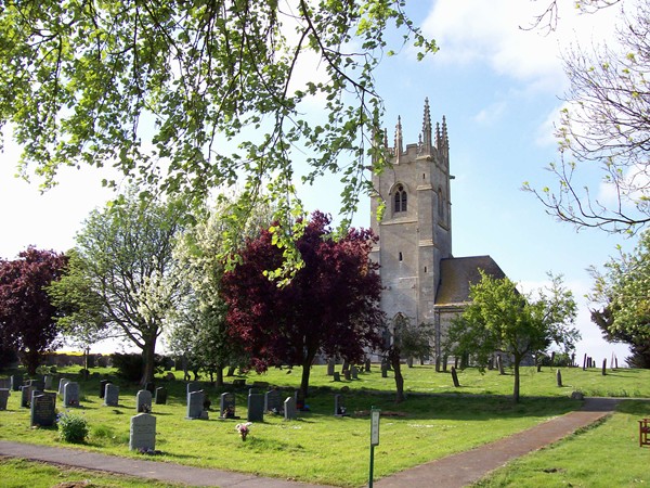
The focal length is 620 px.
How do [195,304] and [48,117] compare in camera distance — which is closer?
[48,117]

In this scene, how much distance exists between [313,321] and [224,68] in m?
20.6

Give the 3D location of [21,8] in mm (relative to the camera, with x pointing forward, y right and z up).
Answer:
(8516, -4183, 3243)

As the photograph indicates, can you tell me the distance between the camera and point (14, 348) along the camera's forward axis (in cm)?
4344

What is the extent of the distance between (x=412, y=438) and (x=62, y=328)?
2867 cm

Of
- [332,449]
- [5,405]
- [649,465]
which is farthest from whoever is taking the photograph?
[5,405]

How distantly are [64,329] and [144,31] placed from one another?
3314cm

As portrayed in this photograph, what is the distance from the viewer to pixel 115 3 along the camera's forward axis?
31.8 feet

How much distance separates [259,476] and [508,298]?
1842cm

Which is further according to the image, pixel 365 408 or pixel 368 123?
pixel 365 408

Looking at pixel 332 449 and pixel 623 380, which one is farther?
pixel 623 380

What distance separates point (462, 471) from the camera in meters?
12.4

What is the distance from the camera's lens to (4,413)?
21.0 meters

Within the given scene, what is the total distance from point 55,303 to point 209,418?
68.9 feet

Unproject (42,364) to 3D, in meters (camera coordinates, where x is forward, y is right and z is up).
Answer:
(49.78, -22.71, -9.72)

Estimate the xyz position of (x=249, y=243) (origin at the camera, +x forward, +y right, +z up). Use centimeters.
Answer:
(3036, -369, 3)

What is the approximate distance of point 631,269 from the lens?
63.7ft

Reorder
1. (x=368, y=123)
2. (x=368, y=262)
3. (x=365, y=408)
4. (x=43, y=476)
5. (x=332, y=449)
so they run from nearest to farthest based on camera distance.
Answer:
(x=368, y=123), (x=43, y=476), (x=332, y=449), (x=365, y=408), (x=368, y=262)

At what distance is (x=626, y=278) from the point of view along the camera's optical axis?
19.4m

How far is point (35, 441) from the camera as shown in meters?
14.8

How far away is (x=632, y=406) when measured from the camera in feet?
77.5

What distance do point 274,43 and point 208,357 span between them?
23960 millimetres

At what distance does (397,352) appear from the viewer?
2953 cm
